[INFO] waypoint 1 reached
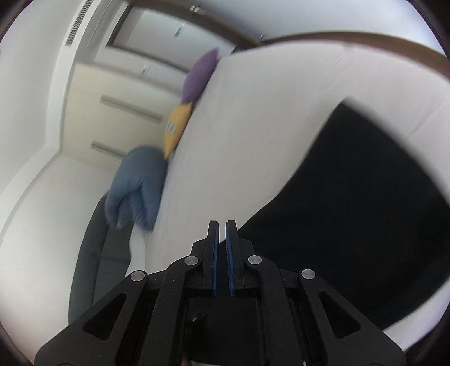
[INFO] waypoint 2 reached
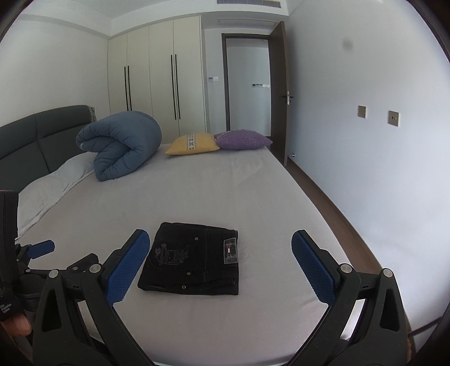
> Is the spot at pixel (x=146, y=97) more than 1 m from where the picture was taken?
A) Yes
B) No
A)
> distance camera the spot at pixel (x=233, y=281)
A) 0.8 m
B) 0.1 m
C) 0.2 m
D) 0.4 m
D)
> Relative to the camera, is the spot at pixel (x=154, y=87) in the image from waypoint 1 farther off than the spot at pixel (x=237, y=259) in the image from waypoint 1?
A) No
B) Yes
B)
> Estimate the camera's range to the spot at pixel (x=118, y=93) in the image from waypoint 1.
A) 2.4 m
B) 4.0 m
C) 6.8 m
A)
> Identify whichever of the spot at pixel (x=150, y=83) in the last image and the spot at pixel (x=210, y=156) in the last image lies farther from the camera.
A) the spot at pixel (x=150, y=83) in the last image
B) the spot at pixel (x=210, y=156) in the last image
A)
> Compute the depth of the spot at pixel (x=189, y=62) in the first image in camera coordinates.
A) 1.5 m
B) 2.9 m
B)
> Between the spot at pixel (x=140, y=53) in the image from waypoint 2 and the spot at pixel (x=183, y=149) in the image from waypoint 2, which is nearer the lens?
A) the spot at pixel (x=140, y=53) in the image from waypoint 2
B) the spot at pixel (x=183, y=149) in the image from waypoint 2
B)
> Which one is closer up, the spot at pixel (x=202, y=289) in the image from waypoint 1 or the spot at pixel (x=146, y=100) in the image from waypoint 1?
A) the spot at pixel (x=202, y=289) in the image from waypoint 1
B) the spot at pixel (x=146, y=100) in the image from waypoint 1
A)
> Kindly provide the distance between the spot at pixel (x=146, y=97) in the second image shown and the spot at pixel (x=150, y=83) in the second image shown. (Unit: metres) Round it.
0.3 m.
